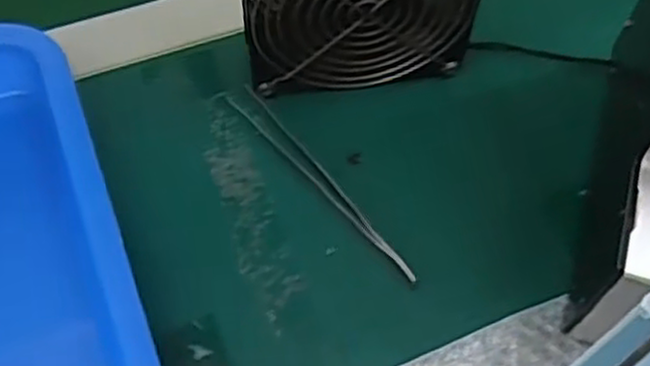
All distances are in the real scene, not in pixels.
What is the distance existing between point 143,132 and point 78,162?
56mm

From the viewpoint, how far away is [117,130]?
41.1cm

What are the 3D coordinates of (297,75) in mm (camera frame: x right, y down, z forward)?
(-15, -58, 413)

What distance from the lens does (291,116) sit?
1.368 ft

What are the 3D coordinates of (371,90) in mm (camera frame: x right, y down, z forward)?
(26, -52, 432)

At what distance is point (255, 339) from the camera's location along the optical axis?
1.166 feet

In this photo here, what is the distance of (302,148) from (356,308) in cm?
9.3

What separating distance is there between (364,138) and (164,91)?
11.5 centimetres

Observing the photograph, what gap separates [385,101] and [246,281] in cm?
13.2

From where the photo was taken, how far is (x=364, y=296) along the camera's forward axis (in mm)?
369

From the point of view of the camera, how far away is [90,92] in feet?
1.38

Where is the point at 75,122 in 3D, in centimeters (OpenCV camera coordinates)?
(-12.2, -2.9, 37.2)

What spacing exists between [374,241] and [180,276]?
0.316ft

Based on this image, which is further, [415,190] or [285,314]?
[415,190]

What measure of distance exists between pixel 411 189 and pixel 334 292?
0.07 m

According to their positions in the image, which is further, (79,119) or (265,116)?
(265,116)

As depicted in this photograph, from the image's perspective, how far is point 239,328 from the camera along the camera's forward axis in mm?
358

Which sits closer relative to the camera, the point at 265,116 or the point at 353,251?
the point at 353,251

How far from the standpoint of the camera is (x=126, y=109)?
1.373 feet

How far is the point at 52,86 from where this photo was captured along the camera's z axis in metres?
0.38

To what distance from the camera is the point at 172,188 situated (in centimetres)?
39.6
